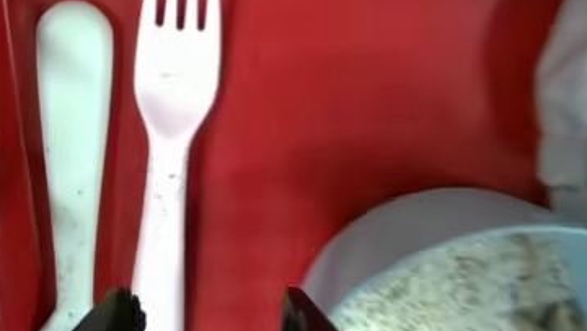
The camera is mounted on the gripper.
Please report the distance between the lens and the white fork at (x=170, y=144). 16.0 cm
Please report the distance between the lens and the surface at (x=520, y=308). 19.9 cm
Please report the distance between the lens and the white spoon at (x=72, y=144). 15.3 cm
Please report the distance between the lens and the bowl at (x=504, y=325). 19.8 cm
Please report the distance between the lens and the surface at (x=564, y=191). 18.0 cm
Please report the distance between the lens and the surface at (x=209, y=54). 15.2 cm
